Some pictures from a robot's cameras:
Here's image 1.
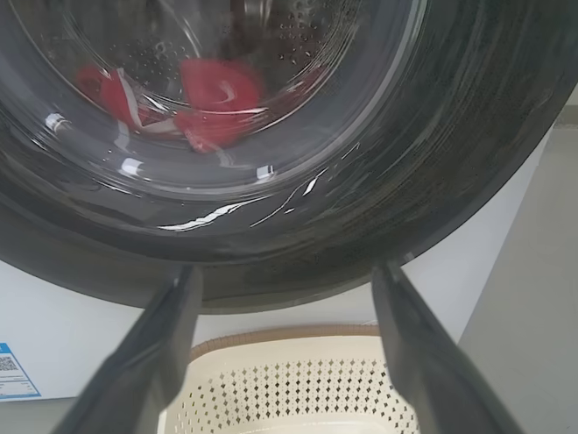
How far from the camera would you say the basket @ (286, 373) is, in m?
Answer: It's about 0.498 meters away.
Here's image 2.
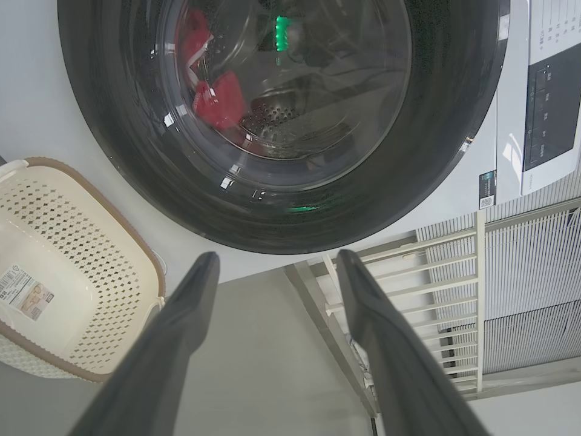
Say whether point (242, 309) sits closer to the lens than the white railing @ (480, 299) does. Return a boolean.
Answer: True
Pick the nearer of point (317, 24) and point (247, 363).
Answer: Point (317, 24), by the look of it.
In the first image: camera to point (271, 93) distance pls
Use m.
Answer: Around 0.408 meters.
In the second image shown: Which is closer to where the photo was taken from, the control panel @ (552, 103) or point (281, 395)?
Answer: The control panel @ (552, 103) is in front.
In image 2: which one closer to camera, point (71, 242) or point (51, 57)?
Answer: Closer: point (51, 57)
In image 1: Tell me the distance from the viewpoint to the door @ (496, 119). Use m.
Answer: 0.298 meters, roughly.
